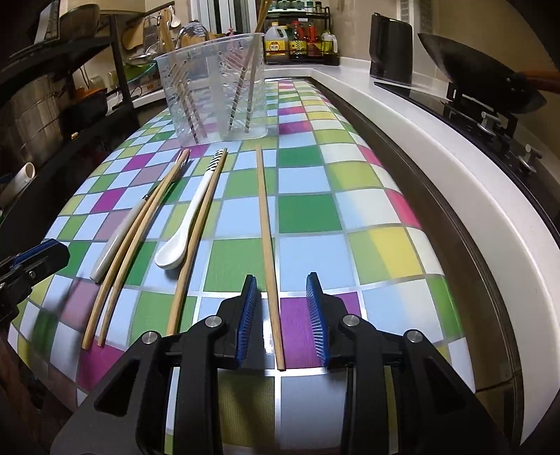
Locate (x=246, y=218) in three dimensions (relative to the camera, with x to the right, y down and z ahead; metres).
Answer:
(-0.027, -0.009, 0.176)

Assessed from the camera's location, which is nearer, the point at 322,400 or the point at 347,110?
the point at 322,400

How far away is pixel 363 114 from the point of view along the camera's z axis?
1.041 ft

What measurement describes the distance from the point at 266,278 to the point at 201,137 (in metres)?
0.253

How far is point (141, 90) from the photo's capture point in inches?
32.74

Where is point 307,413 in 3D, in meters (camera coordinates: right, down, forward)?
(0.014, 0.092, 0.078)

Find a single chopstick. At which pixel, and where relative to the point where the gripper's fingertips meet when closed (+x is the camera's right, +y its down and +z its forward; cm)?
(268, 252), offset (-0.9, -2.0, 1.9)

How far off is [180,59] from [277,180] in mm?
221

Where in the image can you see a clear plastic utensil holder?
(217, 102)

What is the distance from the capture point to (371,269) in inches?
5.19

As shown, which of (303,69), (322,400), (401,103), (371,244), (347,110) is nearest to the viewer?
(322,400)

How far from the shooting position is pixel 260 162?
0.772ft

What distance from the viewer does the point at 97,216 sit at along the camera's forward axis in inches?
7.73

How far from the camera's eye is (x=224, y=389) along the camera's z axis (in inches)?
3.49

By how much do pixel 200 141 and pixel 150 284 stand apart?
0.778ft

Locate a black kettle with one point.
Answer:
(390, 47)

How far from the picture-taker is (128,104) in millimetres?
668

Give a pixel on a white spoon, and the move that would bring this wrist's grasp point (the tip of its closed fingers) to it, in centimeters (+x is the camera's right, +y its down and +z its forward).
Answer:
[186,224], offset (-7.8, -4.0, 3.6)

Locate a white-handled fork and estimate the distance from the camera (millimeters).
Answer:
[116,242], 153 millimeters

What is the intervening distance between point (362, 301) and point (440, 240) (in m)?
0.115

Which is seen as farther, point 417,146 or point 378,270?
point 417,146

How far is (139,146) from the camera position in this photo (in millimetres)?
324
